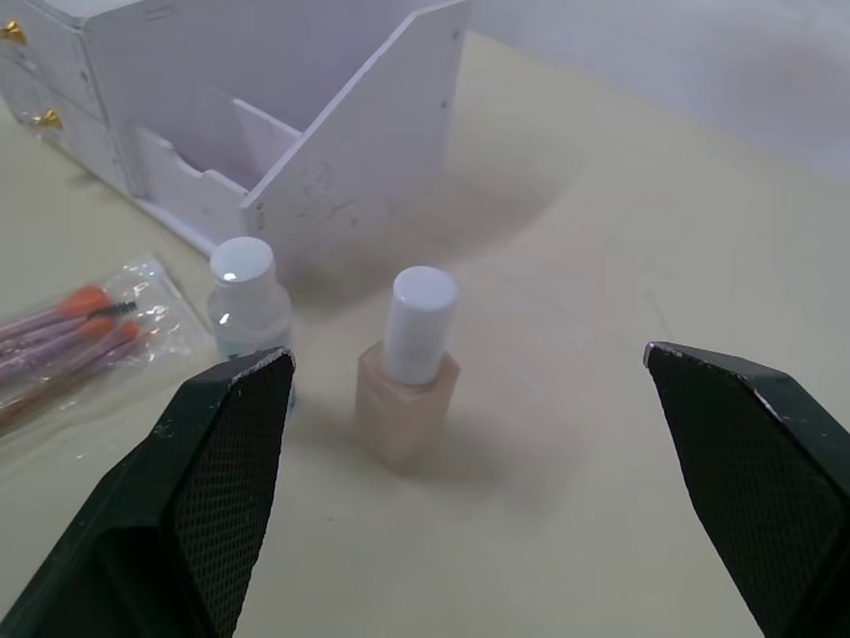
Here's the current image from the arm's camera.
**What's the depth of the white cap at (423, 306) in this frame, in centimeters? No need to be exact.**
18 centimeters

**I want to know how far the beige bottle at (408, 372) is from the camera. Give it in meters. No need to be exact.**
0.21 meters

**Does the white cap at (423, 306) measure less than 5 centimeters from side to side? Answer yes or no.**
Yes

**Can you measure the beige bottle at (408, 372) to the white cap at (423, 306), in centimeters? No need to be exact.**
4 centimeters

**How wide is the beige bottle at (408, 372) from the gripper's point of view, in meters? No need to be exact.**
0.04 meters

